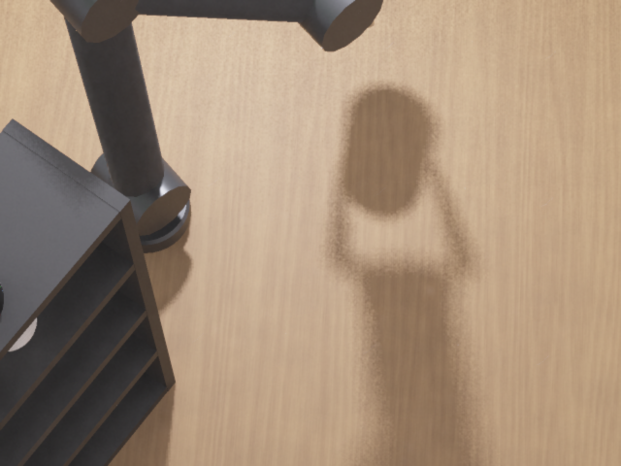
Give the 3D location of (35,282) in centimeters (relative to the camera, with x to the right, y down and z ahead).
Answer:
(-26.9, 4.8, 182.6)

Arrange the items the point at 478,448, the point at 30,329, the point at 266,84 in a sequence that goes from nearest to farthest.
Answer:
the point at 30,329 → the point at 478,448 → the point at 266,84

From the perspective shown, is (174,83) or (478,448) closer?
(478,448)

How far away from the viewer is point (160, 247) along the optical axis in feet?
7.97

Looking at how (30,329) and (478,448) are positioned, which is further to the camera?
(478,448)

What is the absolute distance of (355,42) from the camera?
2.56 m

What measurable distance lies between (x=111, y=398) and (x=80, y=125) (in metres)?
0.47

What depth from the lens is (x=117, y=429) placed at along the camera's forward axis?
2.33 metres

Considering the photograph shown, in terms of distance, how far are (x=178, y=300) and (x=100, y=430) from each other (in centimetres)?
20.2

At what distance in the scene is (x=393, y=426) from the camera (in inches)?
92.36

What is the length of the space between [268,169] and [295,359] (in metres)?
0.27

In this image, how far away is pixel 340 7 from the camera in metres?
2.01

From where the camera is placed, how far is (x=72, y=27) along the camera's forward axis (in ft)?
6.42

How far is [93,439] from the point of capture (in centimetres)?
232.8

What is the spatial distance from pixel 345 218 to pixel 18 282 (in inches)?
28.29

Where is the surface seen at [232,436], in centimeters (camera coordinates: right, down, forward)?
(-9.8, 25.5, 234.4)

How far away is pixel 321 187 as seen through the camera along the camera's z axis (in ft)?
8.13

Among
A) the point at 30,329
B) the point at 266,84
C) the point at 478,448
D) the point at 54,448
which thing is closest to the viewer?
the point at 30,329

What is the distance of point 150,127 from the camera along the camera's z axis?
220.9 cm

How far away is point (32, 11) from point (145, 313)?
658 millimetres

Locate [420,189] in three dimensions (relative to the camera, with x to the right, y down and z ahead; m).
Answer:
(0.146, -0.057, 2.475)

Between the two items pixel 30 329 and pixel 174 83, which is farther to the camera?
pixel 174 83

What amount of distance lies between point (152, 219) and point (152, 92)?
246mm
